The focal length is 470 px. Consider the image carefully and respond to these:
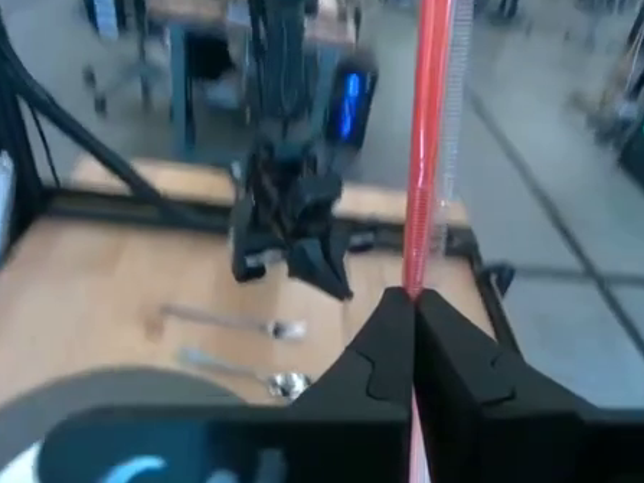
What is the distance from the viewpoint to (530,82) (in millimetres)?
4429

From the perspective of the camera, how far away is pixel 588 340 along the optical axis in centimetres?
203.4

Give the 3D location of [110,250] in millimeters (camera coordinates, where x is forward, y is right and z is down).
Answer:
(746, -322, 13)

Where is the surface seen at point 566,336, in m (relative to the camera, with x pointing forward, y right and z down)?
(2.030, 1.118, 0.434)

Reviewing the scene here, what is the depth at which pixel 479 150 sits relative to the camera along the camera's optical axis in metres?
3.260

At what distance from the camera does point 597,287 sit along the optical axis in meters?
2.334

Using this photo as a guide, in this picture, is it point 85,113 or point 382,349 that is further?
point 85,113

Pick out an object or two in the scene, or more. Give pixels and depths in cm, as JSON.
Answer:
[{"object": "thin red straw", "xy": [432, 111], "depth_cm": 11.4}]

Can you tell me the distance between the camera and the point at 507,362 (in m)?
0.067

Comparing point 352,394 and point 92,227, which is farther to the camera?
point 92,227

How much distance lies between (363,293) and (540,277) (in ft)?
6.215

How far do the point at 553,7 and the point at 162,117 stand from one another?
443.3 cm

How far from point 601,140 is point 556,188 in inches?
48.21

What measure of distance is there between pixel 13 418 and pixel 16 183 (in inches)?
14.20

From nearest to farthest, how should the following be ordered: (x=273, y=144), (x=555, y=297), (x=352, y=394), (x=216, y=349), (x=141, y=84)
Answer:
(x=352, y=394) → (x=273, y=144) → (x=216, y=349) → (x=555, y=297) → (x=141, y=84)

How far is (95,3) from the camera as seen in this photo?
6.176 feet

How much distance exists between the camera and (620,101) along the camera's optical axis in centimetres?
380.1

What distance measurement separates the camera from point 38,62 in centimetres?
277.9
